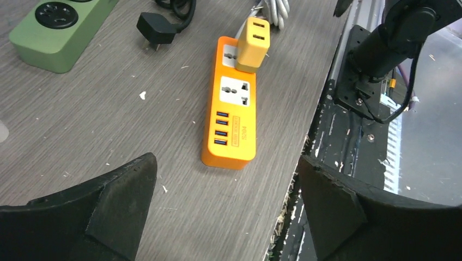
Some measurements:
**How long is the yellow plug at column 254, row 38?**
~5.7 centimeters

**Please report the distance between the lens and the yellow plug at column 254, row 38.**
~23.6 centimeters

**From this vantage point, how far off is the orange power strip?**
~23.2 centimeters

**Kindly provide the distance between the orange power strip at column 230, row 133 and the yellow plug at column 254, row 38.**
~9.9 centimeters

